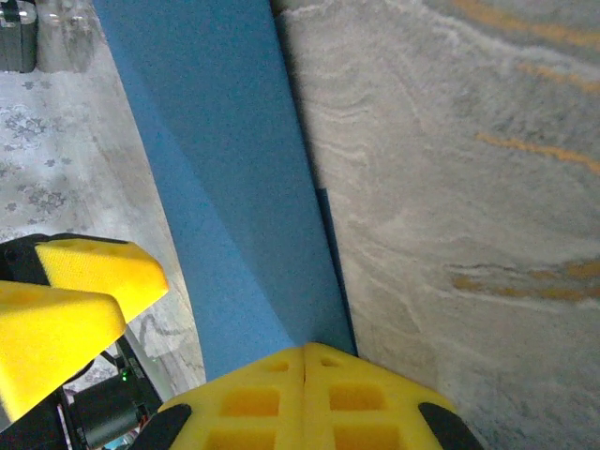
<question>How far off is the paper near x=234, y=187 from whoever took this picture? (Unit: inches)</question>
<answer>4 inches, roughly.</answer>
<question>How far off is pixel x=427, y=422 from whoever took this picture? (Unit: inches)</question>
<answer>2 inches, roughly.</answer>
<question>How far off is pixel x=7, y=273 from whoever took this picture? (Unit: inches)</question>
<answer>7 inches, roughly.</answer>
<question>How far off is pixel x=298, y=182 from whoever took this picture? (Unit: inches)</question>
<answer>3 inches, roughly.</answer>
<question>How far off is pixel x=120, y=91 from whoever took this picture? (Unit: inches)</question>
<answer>7 inches, roughly.</answer>
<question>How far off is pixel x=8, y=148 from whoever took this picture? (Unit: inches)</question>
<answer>21 inches, roughly.</answer>
